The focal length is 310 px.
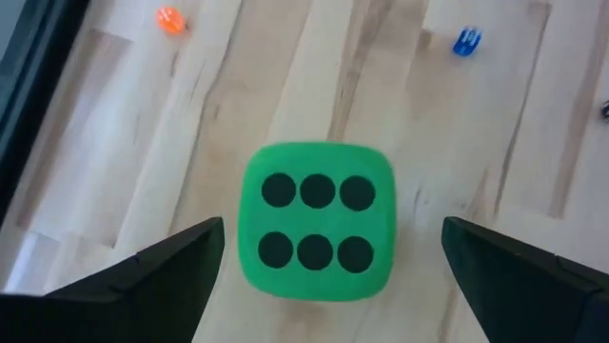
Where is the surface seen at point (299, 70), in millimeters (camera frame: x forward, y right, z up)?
(240, -6, 81)

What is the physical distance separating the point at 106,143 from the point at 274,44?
0.157 metres

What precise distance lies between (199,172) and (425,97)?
18.1 centimetres

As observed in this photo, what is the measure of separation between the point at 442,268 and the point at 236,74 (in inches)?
8.31

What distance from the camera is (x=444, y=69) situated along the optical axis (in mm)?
231

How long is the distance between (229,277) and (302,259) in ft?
0.344

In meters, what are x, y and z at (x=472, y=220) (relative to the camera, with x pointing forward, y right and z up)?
(0.218, 0.118, -0.033)

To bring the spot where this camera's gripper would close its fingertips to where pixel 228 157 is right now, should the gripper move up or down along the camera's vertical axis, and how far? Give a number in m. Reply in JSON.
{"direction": "up", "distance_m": 0.032}

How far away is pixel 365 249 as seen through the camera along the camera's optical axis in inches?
5.70

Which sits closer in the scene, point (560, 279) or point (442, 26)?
point (560, 279)

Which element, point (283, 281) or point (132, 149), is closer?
point (283, 281)

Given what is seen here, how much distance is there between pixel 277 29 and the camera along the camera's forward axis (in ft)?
0.804

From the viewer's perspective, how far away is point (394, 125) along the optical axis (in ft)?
0.753

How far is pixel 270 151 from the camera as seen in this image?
0.514 feet

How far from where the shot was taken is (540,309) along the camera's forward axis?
68 millimetres

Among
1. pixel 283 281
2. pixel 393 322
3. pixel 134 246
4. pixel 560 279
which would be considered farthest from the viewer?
pixel 134 246

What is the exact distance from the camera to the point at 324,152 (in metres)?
0.153

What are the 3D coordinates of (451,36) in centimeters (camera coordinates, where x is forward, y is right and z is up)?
(23.3, 11.0, 10.5)

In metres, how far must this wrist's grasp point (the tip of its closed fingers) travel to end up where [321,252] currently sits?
0.041

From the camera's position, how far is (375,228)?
0.478 feet

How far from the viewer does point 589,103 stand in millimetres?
219

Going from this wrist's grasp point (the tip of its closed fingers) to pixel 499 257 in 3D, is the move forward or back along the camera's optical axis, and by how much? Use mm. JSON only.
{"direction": "back", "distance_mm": 30}

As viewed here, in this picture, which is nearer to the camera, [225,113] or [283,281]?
[283,281]

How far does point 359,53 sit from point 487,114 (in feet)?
0.346

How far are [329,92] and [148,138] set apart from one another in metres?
0.147

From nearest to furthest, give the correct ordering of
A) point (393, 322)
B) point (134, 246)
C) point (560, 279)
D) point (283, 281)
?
1. point (560, 279)
2. point (283, 281)
3. point (393, 322)
4. point (134, 246)

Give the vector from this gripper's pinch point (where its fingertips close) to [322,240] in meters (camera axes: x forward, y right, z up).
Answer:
(0.037, -0.003, -0.012)
